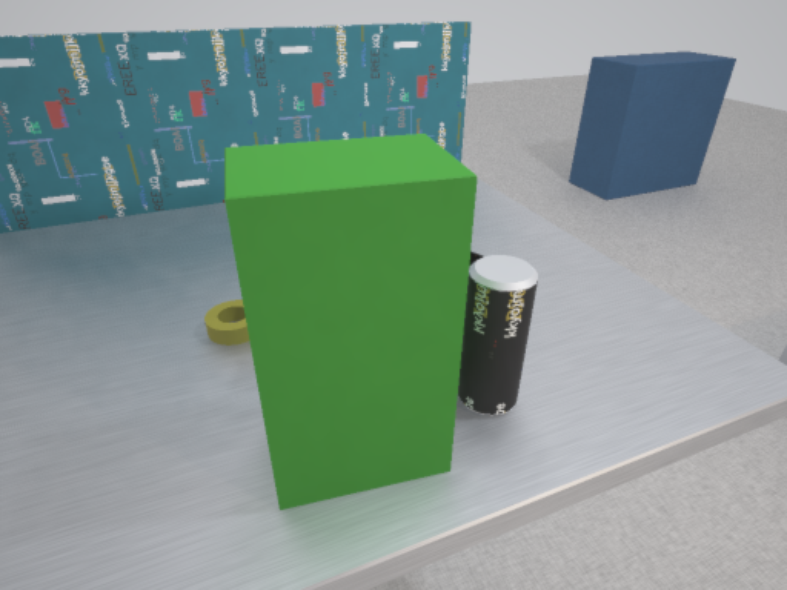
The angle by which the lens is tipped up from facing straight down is 58 deg.
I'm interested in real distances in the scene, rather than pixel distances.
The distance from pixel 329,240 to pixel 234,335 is 0.297 m.
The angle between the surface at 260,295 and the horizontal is 90 deg.
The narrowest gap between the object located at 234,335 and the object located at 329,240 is 0.124 m.
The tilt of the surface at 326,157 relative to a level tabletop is 0 deg.
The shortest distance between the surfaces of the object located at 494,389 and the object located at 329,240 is 0.035 m.
